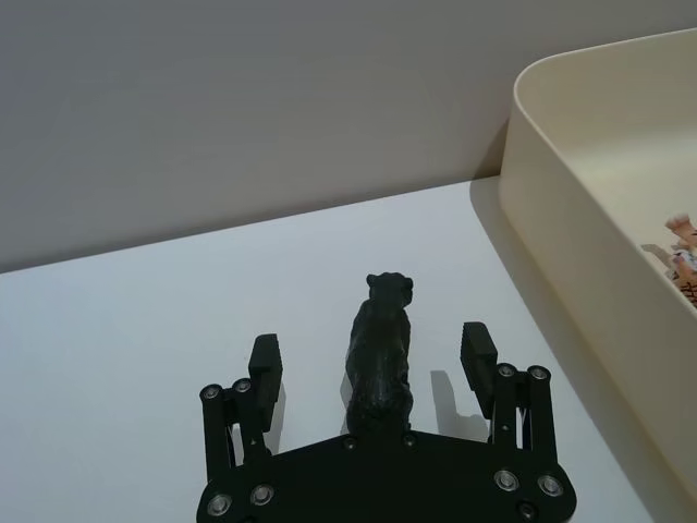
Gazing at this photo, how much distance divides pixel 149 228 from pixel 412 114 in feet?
0.593

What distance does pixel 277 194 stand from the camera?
28.1cm

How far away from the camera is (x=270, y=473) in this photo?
0.119 metres

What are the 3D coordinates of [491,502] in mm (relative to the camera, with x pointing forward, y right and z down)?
(108, 37, 61)

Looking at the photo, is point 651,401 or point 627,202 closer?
point 651,401

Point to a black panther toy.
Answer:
[380,351]

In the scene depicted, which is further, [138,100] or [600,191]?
[600,191]

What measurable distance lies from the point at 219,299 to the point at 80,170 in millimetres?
103

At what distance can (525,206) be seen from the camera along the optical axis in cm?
24.9

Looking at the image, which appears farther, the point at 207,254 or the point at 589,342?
the point at 207,254

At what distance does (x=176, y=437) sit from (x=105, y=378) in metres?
0.053

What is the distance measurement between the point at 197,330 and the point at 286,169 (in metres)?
0.110

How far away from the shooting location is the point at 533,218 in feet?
0.799

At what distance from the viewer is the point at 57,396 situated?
215mm

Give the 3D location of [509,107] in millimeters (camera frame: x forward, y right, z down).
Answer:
(269, 102, -99)

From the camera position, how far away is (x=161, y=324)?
9.48 inches

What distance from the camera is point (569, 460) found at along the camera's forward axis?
0.198 metres

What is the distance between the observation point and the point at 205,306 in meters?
0.248
